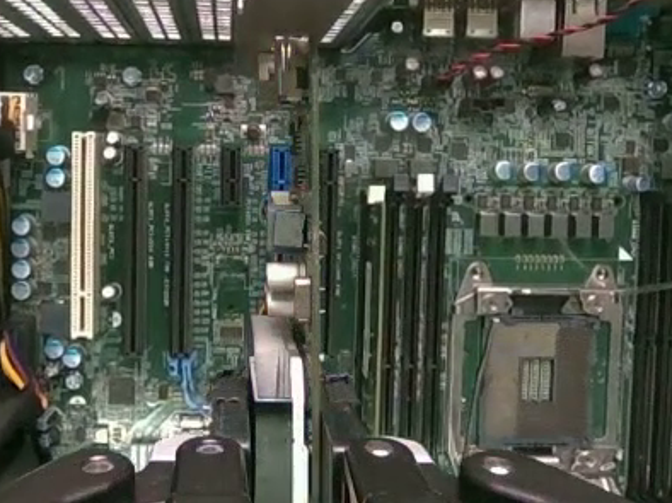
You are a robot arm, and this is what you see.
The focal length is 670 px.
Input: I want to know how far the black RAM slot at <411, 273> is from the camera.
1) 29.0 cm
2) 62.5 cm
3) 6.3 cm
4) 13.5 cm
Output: 1) 29.0 cm
